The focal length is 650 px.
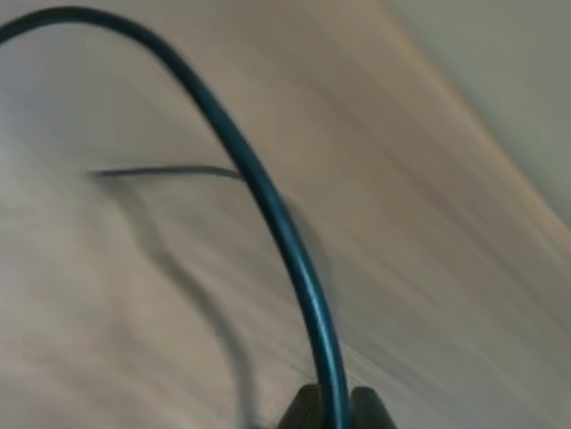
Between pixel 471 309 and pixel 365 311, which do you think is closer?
pixel 365 311

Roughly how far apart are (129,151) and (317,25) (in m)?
0.183

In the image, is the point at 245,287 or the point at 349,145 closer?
the point at 245,287

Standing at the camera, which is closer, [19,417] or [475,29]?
[19,417]

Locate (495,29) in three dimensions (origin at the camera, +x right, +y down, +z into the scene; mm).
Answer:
(167, -147, 496)

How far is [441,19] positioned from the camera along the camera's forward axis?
51.4 centimetres

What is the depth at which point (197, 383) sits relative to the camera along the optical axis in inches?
15.73

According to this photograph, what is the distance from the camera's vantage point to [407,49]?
53.9cm

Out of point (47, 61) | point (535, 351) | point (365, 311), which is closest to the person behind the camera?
point (47, 61)

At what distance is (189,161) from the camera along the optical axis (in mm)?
418

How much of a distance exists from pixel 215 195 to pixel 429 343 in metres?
0.209

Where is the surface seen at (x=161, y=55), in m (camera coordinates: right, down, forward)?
(-0.077, -0.101, 0.414)

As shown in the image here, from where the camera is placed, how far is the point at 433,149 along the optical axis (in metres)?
0.537

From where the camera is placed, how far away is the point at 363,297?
1.561 ft

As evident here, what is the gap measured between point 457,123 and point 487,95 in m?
0.037

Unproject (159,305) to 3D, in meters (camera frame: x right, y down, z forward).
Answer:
(-0.073, 0.053, 0.394)

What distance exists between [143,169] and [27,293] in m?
0.096

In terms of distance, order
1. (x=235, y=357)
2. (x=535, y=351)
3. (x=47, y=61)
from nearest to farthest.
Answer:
(x=47, y=61) < (x=235, y=357) < (x=535, y=351)

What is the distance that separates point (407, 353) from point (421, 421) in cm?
5.2

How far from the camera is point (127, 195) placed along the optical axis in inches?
15.50

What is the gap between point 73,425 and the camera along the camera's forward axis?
1.181 ft

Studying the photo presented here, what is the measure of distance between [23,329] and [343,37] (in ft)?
1.008

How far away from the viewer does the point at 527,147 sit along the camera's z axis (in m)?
0.584
